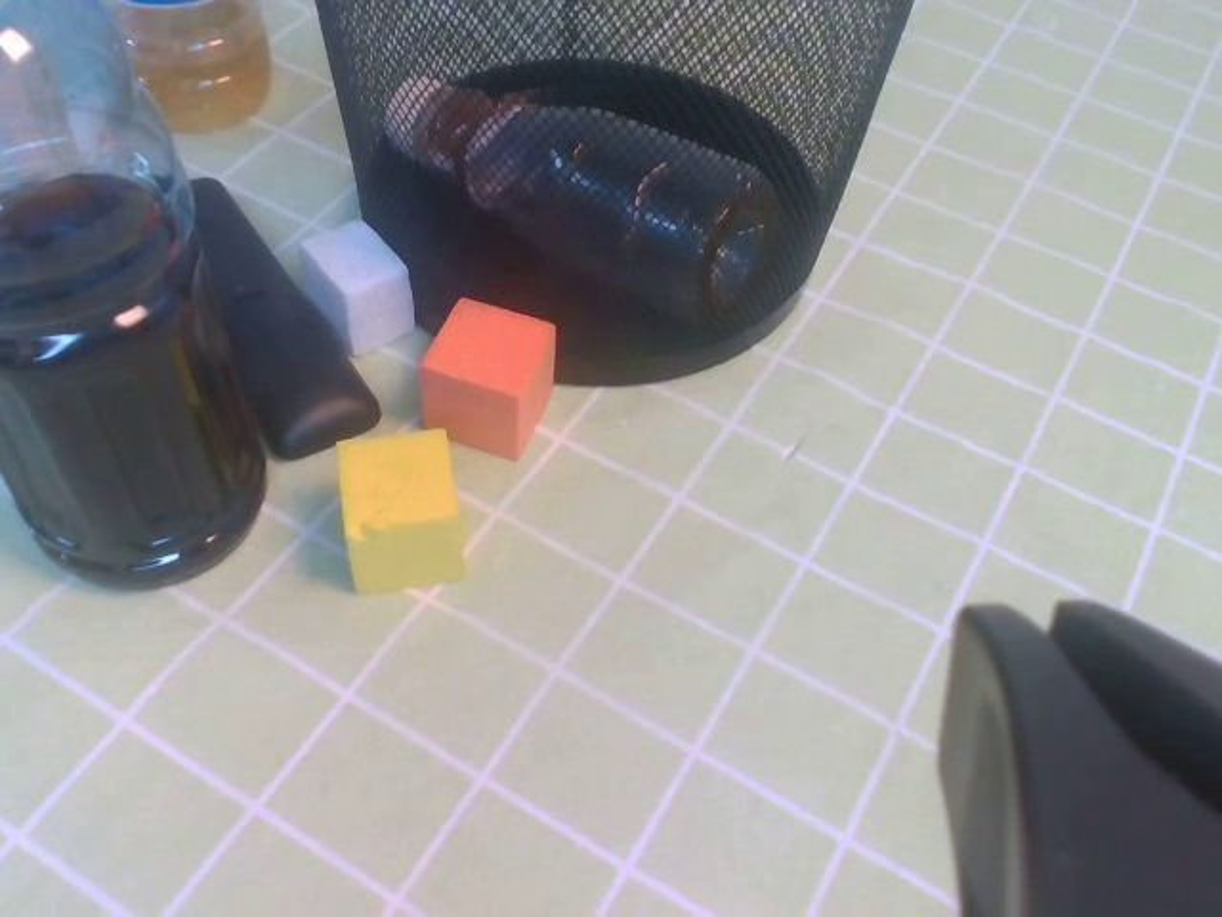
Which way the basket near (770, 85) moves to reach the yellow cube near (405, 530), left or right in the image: left.
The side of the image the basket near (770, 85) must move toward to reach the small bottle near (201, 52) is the left.
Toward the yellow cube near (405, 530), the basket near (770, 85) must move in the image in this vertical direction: down.
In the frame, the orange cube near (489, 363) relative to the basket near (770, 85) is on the left.
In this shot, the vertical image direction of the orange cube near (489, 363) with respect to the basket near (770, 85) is down.
